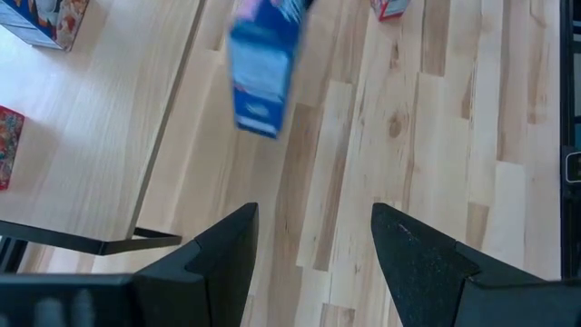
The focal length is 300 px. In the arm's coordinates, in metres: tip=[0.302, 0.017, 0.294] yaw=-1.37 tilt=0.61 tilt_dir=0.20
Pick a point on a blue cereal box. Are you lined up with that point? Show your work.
Blue cereal box: at (267, 26)
Going straight down, the gripper lands at: (301, 238)
Gap right in the image ≈ -0.025 m
Gap up in the image ≈ 0.110 m
Image right, in the arm's axes = (cos(yaw), sin(yaw)) = (cos(-1.37), sin(-1.37)) = (0.199, -0.980)
Image up, in the arm's axes = (-sin(yaw), cos(yaw)) = (0.980, 0.199)
Move = gap right × image right + gap up × image up = -0.025 × (0.199, -0.980) + 0.110 × (0.980, 0.199) = (0.103, 0.046) m
Target = tip + move = (0.302, 0.017) + (0.103, 0.046) = (0.405, 0.063) m
Distance to move = √(0.103² + 0.046²) = 0.113 m
Lined up (within 0.02 m)? 0.113 ≥ 0.02, so no
